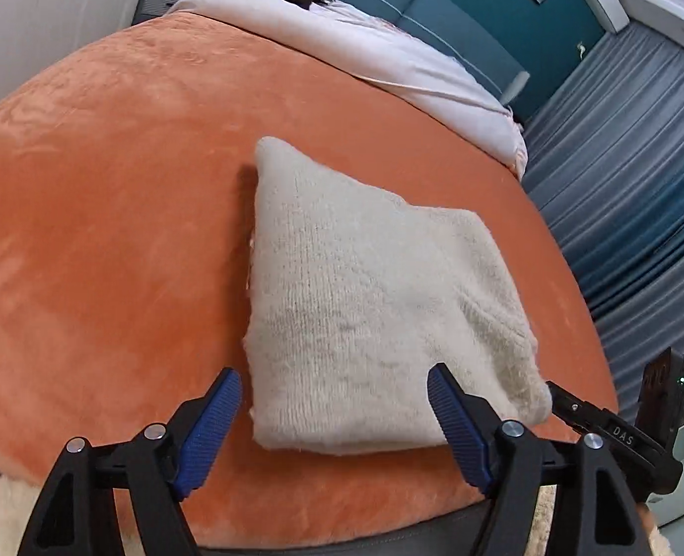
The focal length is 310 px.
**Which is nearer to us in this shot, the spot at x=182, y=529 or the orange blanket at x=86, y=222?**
the spot at x=182, y=529

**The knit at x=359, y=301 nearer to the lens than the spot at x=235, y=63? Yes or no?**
yes

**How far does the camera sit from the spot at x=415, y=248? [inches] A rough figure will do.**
10 in

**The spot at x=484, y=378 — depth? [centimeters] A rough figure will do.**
22 cm

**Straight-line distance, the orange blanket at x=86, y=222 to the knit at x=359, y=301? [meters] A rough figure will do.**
0.22 m

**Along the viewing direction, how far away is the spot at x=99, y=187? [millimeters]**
198 mm

